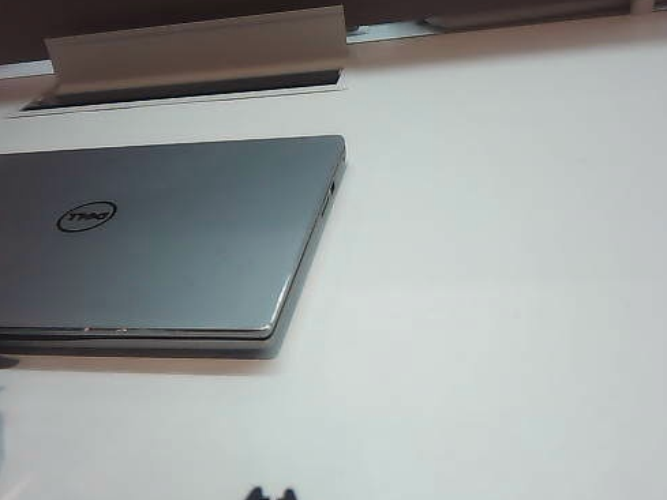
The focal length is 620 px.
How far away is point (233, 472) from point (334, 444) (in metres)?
0.044

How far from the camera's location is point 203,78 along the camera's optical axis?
72.8 cm

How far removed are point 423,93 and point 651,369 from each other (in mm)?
374

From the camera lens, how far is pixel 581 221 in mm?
372

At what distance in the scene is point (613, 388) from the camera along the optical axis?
10.38 inches

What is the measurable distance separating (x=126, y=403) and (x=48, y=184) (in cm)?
24.9

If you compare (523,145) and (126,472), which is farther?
(523,145)

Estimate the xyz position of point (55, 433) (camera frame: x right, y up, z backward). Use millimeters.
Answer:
(-130, -86, -289)

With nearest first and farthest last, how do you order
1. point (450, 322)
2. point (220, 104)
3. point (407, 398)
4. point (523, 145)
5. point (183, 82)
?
point (407, 398), point (450, 322), point (523, 145), point (220, 104), point (183, 82)

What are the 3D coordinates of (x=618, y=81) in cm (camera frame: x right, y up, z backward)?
(24.4, 14.4, -53.9)

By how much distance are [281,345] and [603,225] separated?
0.201 metres

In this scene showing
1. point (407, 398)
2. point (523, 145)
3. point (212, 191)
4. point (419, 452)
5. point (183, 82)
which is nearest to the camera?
point (419, 452)

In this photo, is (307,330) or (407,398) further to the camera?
(307,330)

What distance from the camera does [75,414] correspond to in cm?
29.7

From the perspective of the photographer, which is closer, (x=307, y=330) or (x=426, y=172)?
(x=307, y=330)

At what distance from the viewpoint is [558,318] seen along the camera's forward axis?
305mm

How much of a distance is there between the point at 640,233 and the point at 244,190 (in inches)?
9.72

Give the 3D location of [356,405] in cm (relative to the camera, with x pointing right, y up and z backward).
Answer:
(1.0, -7.0, -27.7)

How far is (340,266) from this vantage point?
1.214ft

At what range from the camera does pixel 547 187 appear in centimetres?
41.1

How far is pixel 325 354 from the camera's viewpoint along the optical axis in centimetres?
30.8

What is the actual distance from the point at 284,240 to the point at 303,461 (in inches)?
5.70

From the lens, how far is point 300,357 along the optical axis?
308 mm
